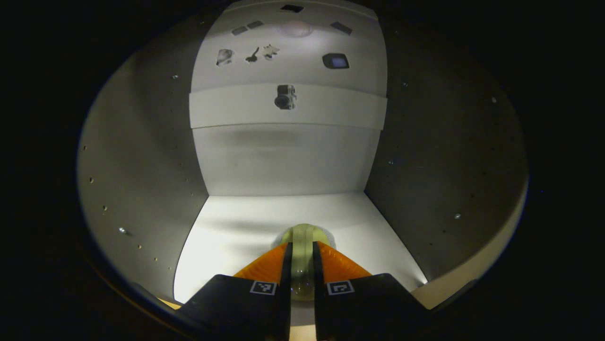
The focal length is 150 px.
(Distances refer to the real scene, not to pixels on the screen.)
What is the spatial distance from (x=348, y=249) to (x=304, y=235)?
94 mm

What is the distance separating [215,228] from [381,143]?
345 mm

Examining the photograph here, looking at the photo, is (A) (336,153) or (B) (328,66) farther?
(A) (336,153)

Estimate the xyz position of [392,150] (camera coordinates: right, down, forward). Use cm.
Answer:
(15.8, -4.4, 22.6)

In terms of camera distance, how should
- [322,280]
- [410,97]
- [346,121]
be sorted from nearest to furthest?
[322,280]
[410,97]
[346,121]

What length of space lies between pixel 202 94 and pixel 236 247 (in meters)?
0.278

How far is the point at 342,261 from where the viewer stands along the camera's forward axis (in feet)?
0.309

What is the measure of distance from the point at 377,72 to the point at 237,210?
1.277 ft

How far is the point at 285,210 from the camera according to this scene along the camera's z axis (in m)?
0.267

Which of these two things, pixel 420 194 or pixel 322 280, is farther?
pixel 420 194

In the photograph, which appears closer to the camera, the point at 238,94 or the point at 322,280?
the point at 322,280

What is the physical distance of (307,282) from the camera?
88mm

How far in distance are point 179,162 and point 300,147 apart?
20.7 centimetres

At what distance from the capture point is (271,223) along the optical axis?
234 mm

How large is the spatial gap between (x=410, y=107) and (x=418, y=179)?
0.124m

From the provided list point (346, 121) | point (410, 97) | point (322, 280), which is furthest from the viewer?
point (346, 121)

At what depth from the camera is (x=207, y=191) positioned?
0.279 meters

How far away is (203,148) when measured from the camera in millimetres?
230

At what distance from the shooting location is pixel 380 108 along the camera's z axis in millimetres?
225

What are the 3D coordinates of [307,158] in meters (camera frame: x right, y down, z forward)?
(0.011, -0.030, 0.268)

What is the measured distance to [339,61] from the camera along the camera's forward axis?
0.179 m

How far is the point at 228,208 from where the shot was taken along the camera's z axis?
25.9 cm

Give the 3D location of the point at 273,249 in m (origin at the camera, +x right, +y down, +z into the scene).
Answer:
(-0.025, 0.079, 0.119)
